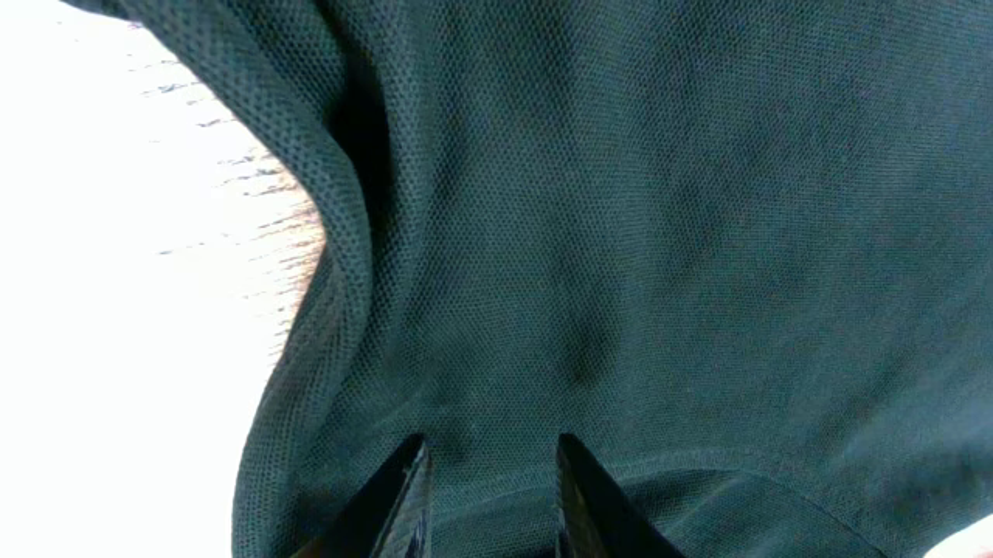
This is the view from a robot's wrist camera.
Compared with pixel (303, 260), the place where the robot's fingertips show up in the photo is lower.
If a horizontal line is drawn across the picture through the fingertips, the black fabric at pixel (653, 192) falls above it.
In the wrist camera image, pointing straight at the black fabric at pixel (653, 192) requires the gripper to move up.
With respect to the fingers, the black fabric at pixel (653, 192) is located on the right.
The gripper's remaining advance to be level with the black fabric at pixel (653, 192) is 27 mm.
